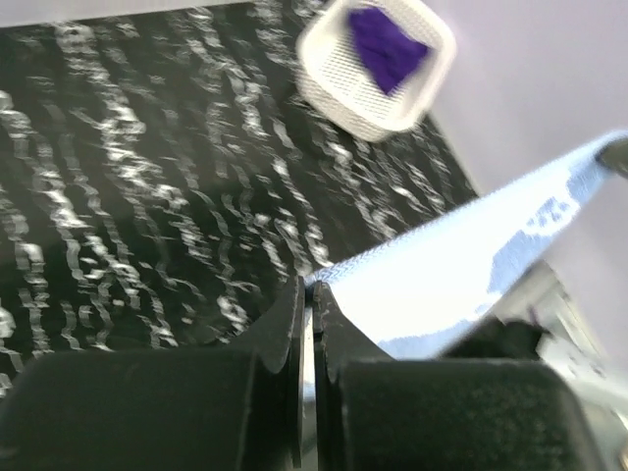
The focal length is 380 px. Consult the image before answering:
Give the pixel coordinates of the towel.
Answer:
(470, 265)

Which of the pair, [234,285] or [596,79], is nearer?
[234,285]

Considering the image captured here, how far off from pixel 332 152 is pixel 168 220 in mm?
311

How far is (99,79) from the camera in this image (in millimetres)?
579

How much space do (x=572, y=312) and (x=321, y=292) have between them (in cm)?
87.5

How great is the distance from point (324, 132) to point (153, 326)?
43.5 cm

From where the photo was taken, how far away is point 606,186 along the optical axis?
670mm

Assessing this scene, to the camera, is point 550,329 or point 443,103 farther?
point 443,103

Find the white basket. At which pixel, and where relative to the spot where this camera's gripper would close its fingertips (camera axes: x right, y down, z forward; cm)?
(323, 93), offset (1.5, -26.9, 50.7)

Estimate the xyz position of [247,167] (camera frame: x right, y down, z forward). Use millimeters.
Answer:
(-111, -117, 625)

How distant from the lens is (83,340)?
470mm

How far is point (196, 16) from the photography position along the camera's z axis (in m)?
0.68

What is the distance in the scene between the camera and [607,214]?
68.9 centimetres

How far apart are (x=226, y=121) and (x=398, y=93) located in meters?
0.38

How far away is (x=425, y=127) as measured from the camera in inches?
31.71

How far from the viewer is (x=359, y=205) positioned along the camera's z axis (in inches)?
26.89

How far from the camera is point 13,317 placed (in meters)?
0.45

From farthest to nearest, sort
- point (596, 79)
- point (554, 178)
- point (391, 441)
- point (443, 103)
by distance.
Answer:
1. point (443, 103)
2. point (596, 79)
3. point (554, 178)
4. point (391, 441)

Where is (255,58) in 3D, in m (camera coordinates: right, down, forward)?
(-0.110, -0.332, 0.698)
